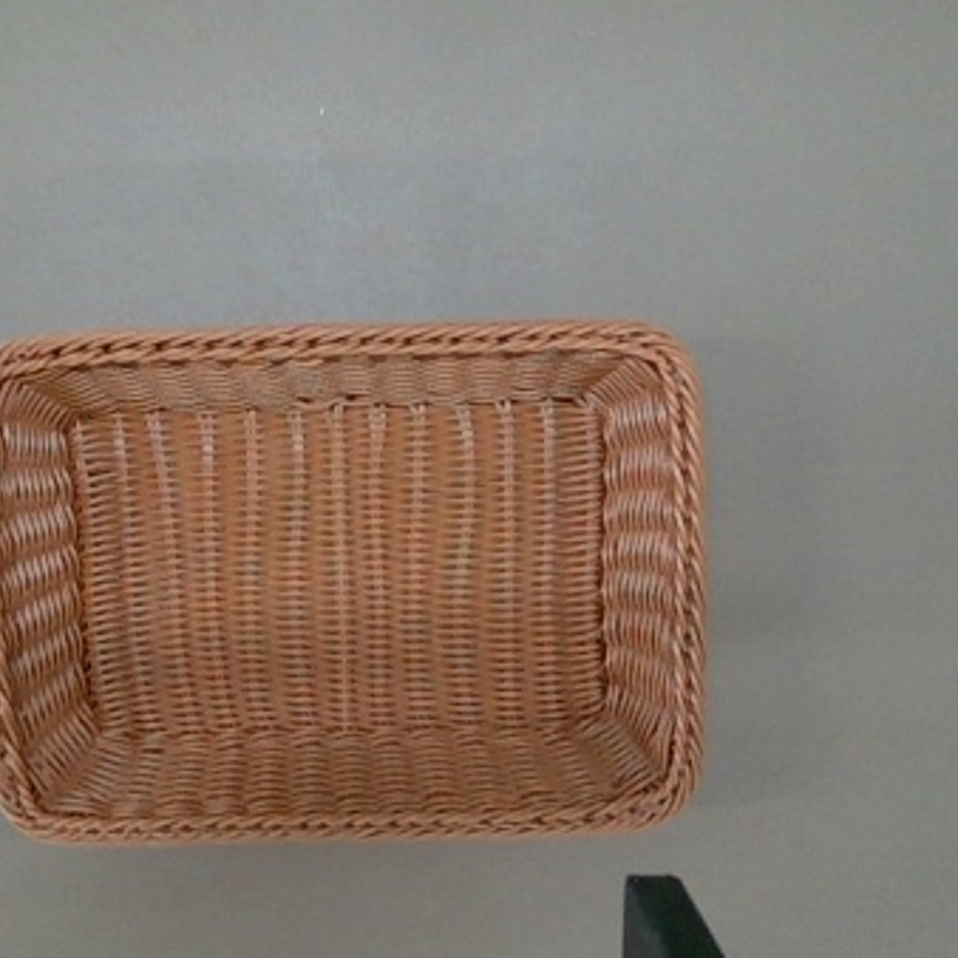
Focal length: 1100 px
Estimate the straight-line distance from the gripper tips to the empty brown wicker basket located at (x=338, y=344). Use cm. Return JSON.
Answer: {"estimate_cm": 36.5}
